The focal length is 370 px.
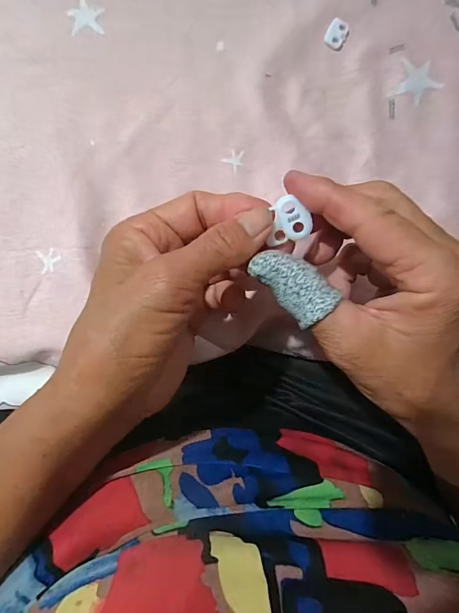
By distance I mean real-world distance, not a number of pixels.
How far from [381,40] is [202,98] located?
0.129 meters

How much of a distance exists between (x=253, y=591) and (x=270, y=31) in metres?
0.309

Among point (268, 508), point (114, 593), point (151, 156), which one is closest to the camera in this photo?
point (114, 593)

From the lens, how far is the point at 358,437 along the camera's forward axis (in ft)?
0.881

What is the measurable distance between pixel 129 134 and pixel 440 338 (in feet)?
0.693

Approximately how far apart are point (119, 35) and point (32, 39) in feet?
0.177

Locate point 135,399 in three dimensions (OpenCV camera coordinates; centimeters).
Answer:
(-4.2, 4.1, 16.4)

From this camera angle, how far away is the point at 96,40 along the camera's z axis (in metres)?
0.235

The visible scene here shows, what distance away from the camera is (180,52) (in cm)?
23.9

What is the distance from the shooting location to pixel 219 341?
0.243 m

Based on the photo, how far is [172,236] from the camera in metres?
0.187

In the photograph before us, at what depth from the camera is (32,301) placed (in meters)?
0.230

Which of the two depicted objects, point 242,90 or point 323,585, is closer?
point 323,585

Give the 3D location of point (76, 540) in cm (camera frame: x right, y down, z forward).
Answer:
(-7.9, 12.1, 19.2)

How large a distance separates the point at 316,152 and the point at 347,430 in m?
0.197

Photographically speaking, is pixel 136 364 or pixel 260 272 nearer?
pixel 136 364

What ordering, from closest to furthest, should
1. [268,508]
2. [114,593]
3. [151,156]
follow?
[114,593], [268,508], [151,156]

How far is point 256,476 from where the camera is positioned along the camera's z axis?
20.2cm

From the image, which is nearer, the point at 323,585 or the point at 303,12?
the point at 323,585

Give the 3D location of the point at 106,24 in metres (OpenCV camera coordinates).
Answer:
(-0.079, -0.179, 0.235)

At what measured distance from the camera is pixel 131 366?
0.497ft

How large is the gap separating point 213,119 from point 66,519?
25.4 centimetres

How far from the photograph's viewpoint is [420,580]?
15.8 centimetres
